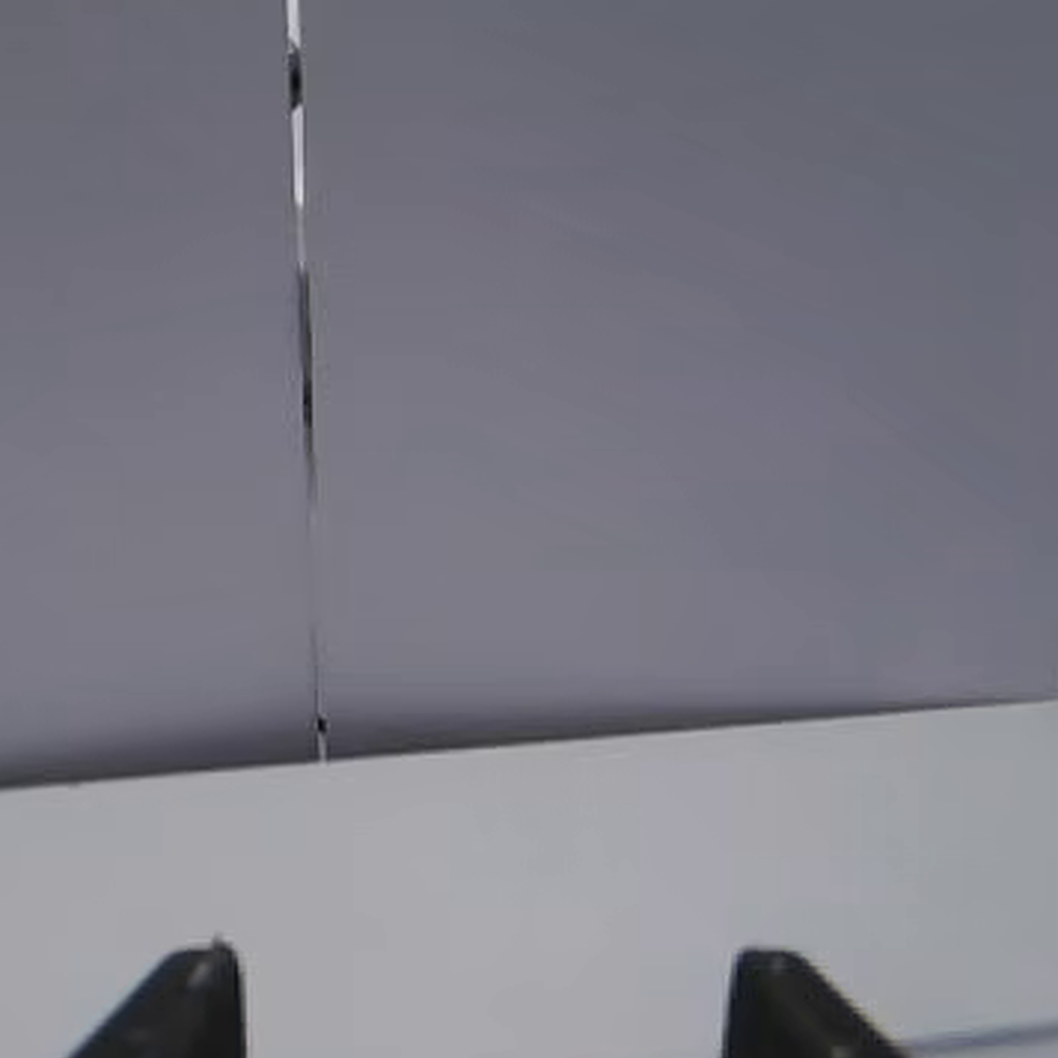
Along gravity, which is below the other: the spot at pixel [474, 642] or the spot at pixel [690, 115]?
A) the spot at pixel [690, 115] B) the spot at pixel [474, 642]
B
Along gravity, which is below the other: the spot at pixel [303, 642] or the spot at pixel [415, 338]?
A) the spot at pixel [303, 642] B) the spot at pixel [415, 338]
A
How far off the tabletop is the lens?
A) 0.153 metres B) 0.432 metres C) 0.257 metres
B
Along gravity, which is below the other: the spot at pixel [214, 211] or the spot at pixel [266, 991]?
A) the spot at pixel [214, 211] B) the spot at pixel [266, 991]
B
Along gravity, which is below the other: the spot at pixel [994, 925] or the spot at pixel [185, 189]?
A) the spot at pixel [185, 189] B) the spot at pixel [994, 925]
B
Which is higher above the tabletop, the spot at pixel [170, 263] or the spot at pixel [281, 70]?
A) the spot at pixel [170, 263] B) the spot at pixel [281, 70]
B
